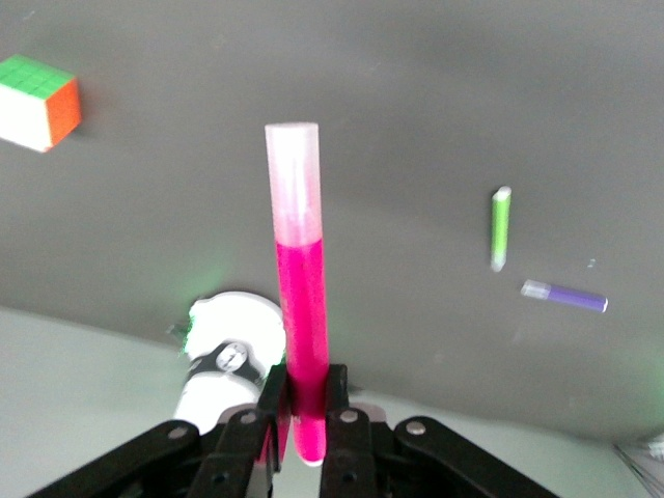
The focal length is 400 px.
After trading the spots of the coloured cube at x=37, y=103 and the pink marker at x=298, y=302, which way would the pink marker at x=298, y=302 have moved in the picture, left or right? left
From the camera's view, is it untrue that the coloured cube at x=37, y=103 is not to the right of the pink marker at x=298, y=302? no
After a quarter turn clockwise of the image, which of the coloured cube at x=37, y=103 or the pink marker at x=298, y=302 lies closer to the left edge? the pink marker
